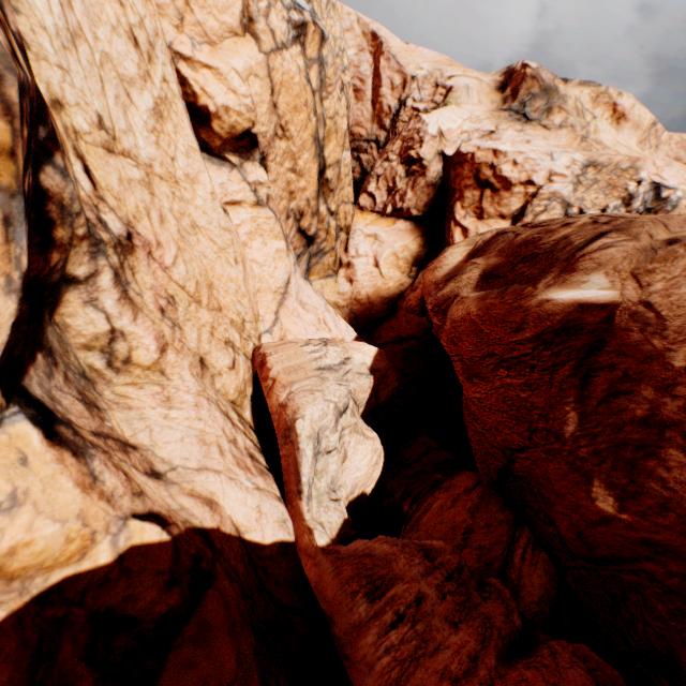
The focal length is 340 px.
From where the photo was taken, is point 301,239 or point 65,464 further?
point 301,239

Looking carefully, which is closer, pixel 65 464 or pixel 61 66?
pixel 65 464

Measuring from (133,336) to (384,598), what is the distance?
9092 millimetres

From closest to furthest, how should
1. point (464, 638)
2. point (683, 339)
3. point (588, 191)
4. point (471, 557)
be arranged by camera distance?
point (464, 638) < point (683, 339) < point (471, 557) < point (588, 191)

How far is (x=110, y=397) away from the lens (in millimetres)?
8867

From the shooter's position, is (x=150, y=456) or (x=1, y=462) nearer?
(x=1, y=462)

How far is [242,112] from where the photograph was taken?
17.2 m

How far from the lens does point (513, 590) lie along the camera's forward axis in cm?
1295

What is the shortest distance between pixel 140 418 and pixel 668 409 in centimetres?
1321

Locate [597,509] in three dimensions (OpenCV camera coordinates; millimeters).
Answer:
(7016, 4594, 9453)

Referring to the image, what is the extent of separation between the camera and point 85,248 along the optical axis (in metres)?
7.79

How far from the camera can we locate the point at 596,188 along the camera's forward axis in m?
25.1

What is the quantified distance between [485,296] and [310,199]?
1719 centimetres

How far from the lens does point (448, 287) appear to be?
16.0m

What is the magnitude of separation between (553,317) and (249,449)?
34.4ft

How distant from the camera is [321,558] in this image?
8773mm

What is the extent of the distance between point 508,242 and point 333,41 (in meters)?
20.7

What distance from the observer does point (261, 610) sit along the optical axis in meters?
7.78

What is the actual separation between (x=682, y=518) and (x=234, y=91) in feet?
75.0

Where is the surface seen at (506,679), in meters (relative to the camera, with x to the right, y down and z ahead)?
(3.15, 6.47, 6.60)

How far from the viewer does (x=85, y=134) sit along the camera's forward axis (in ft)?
28.6

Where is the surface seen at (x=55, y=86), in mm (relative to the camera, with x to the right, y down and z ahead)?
(-6578, -5868, 7840)

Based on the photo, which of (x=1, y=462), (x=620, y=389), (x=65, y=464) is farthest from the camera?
(x=620, y=389)
